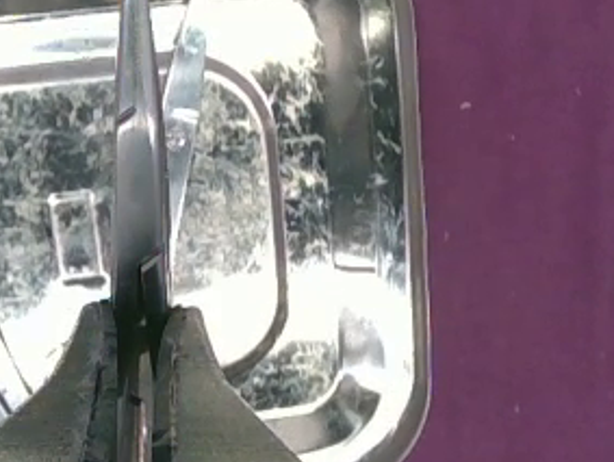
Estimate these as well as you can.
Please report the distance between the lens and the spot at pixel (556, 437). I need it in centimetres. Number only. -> 26.7
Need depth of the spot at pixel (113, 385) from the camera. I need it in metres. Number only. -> 0.104
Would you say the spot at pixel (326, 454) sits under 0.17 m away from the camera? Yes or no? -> No.
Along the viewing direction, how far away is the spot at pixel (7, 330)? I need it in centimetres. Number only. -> 22.7
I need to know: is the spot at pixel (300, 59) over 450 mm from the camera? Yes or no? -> No.
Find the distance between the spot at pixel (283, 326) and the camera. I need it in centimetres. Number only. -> 24.1
